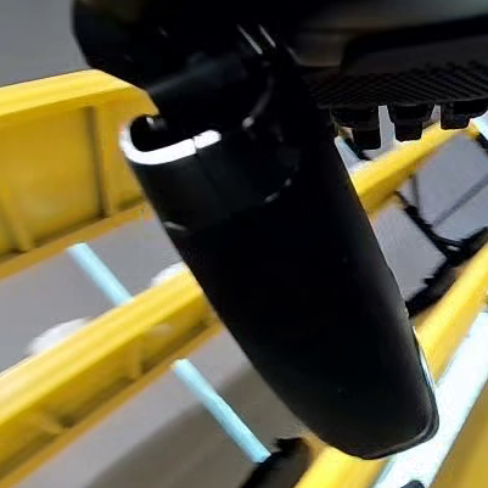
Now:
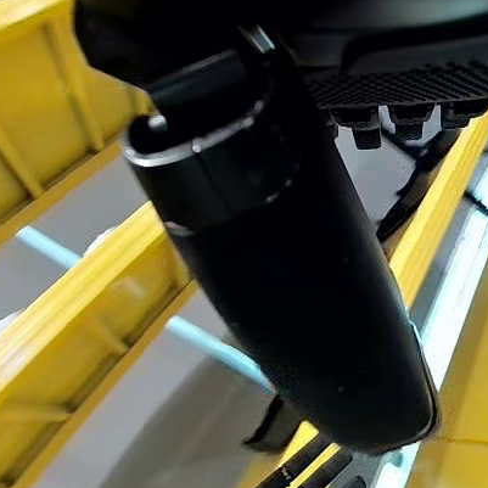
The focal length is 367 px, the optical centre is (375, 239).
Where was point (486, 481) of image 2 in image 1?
out of view
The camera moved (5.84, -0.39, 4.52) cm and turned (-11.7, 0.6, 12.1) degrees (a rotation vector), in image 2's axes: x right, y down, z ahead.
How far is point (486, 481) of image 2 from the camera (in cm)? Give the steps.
Match in image 1: out of view, so can't triangulate
Depth by eye: about 76.3 cm
